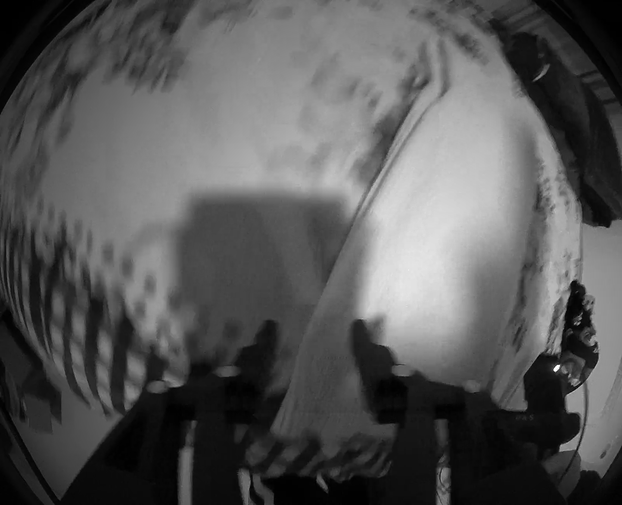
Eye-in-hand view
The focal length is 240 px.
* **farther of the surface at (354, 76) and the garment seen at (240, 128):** the surface at (354, 76)
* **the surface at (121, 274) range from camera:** 11 centimeters
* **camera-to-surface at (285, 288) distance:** 14 centimeters
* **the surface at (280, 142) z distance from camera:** 13 centimeters
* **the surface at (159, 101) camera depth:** 11 centimeters
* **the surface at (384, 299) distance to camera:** 14 centimeters
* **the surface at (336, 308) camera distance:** 13 centimeters
